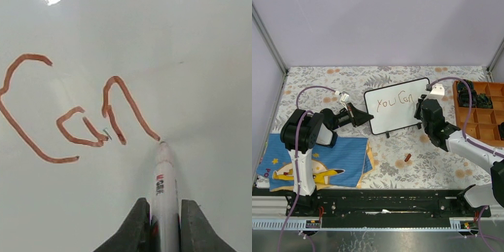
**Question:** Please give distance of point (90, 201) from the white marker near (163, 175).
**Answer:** I get 6.8cm.

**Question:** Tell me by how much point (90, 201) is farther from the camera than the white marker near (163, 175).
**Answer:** Just about 5.5cm.

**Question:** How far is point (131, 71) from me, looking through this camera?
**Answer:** Estimated at 19.4cm.

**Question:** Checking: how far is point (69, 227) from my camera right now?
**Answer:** About 23.5cm.

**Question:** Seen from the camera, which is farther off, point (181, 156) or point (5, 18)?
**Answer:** Point (181, 156), it's more distant.

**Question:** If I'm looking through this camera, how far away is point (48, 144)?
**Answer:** Point (48, 144) sits about 21.1cm away.

